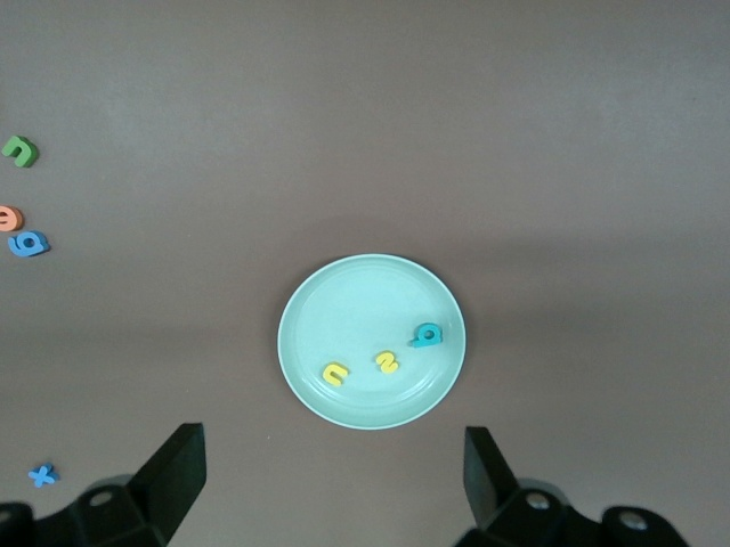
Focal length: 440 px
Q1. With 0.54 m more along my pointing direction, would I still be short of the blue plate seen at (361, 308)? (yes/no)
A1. No

